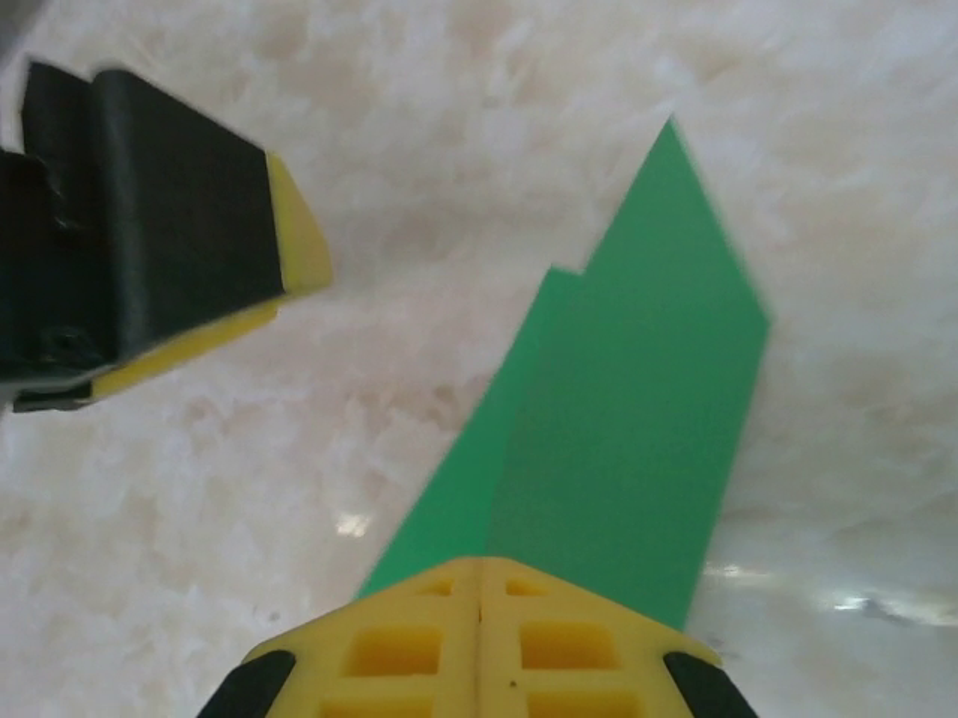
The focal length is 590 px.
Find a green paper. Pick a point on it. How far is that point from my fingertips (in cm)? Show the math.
Where the fingertips would meet: at (483, 587), depth ≈ 9.3 cm
Green paper: at (630, 418), depth ≈ 22.9 cm
Ahead = object depth - fingertip depth = 22.9 - 9.3 = 13.6 cm
Right of the fingertips ≈ 5.8 cm
Down from the fingertips ≈ -1.5 cm
Total distance = √(ahead² + right² + down²) = √(13.6² + 5.8² + (-1.5)²) = 14.9 cm
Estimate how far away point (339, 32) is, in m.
0.350
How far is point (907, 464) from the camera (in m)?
0.208
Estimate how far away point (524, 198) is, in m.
0.281
